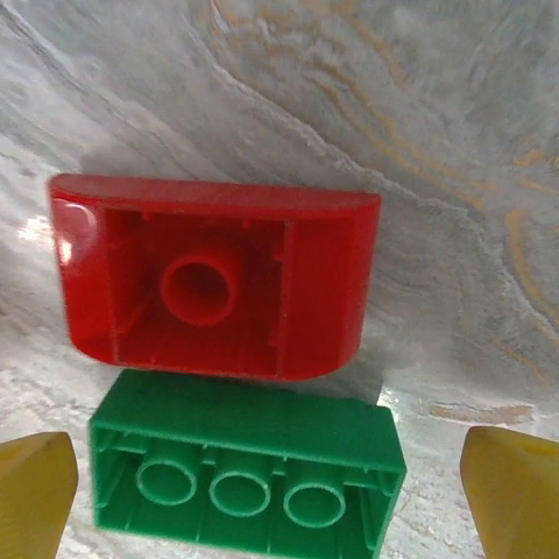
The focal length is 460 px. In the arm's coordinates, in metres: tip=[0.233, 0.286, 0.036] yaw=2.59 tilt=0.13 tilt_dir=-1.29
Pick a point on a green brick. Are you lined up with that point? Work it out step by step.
Green brick: at (246, 472)
Where the gripper would land: (270, 446)
Offset right in the image ≈ -0.005 m
Offset up in the image ≈ -0.005 m
Image right, in the arm's axes = (cos(yaw), sin(yaw)) = (cos(2.59), sin(2.59)) = (-0.852, 0.524)
Image up, in the arm's axes = (-sin(yaw), cos(yaw)) = (-0.524, -0.852)
Move = offset right × image right + offset up × image up = -0.005 × (-0.852, 0.524) + (-0.005) × (-0.524, -0.852) = (0.007, 0.002) m
New position = tip + move = (0.233, 0.286) + (0.007, 0.002) = (0.240, 0.288) m
Distance to move = √(0.007² + 0.002²) = 0.007 m
Lined up (within 0.02 m)? 0.007 < 0.02, so yes
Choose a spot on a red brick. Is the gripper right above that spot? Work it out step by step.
Red brick: at (212, 280)
Where the gripper would land: (270, 446)
Offset right in the image ≈ -0.011 m
Offset up in the image ≈ 0.037 m
Image right, in the arm's axes = (cos(yaw), sin(yaw)) = (cos(2.59), sin(2.59)) = (-0.852, 0.524)
Image up, in the arm's axes = (-sin(yaw), cos(yaw)) = (-0.524, -0.852)
Move = offset right × image right + offset up × image up = -0.011 × (-0.852, 0.524) + 0.037 × (-0.524, -0.852) = (-0.010, -0.037) m
New position = tip + move = (0.233, 0.286) + (-0.010, -0.037) = (0.223, 0.249) m
Distance to move = √((-0.010)² + (-0.037)²) = 0.038 m
Lined up (within 0.02 m)? 0.038 ≥ 0.02, so no
